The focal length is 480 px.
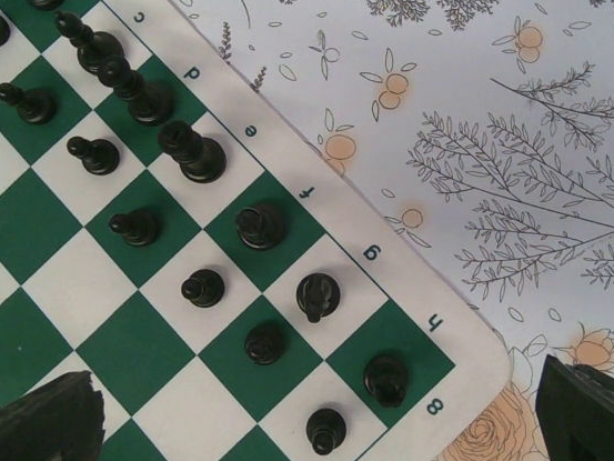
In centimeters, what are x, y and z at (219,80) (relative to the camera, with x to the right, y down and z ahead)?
(-3.8, -6.6, 21.0)

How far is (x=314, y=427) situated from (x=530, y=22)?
192 millimetres

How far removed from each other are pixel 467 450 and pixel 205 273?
4.97 inches

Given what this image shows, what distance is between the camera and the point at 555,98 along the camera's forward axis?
19.9 centimetres

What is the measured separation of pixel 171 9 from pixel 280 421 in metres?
0.18

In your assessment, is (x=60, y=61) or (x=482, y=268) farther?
(x=60, y=61)

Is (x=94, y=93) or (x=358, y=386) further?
(x=94, y=93)

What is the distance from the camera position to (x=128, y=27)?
0.22 metres

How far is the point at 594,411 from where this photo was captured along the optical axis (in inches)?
3.13

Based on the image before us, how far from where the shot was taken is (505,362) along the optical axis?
188 millimetres

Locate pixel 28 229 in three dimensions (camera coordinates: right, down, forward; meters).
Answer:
(-0.121, 0.000, 0.209)

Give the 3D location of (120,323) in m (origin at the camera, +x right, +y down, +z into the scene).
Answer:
(-0.078, 0.039, 0.202)

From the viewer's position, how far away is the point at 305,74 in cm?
20.9

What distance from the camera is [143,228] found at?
19.6cm

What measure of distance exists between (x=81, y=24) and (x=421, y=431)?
8.27 inches

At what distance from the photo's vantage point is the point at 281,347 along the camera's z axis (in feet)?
0.63

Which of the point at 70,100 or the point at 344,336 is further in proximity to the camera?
the point at 70,100

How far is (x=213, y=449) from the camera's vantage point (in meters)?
0.19

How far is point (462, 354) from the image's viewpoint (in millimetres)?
190

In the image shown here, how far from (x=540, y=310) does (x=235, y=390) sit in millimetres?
128

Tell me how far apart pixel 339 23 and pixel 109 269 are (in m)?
0.15
